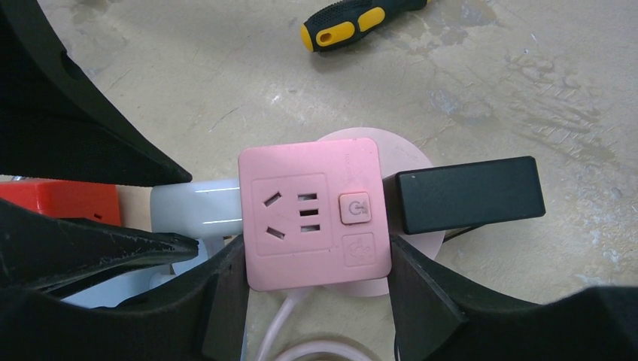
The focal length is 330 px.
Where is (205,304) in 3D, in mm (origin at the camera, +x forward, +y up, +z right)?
(84, -31, -31)

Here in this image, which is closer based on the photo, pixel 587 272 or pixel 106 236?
pixel 106 236

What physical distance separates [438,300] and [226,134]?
8.48 inches

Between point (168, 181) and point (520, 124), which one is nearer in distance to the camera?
point (168, 181)

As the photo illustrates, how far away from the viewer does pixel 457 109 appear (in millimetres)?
234

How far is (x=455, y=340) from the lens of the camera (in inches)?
2.85

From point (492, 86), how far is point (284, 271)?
0.664ft

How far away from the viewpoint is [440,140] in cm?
23.1

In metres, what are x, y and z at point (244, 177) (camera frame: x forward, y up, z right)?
(0.135, 0.003, -0.033)

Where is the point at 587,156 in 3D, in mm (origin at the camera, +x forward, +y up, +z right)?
(215, 19, 175)

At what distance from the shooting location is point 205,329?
0.08 m

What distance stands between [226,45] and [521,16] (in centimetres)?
23.3

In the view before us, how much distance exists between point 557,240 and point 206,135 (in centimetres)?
26.0

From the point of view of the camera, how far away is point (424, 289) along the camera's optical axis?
0.302 feet

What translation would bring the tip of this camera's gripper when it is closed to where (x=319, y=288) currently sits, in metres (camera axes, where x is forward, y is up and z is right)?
(0.073, -0.044, -0.002)

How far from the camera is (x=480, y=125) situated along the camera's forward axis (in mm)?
229

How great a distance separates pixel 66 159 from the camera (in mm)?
124

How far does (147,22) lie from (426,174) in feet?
0.94

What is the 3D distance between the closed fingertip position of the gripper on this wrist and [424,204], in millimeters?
51

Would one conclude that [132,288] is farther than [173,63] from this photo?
No

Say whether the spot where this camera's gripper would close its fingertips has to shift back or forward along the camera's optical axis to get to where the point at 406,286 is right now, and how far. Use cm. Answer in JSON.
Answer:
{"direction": "back", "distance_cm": 3.6}

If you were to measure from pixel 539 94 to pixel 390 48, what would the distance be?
11.1cm

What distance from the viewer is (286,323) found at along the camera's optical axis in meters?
0.22

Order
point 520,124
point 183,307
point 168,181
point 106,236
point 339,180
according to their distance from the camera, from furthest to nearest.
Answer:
1. point 520,124
2. point 168,181
3. point 339,180
4. point 106,236
5. point 183,307

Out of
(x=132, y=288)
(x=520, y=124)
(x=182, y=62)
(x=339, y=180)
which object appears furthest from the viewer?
(x=182, y=62)

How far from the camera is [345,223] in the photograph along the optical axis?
131 millimetres

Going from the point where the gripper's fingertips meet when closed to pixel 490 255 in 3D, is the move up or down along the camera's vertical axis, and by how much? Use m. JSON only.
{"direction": "down", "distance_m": 0.019}
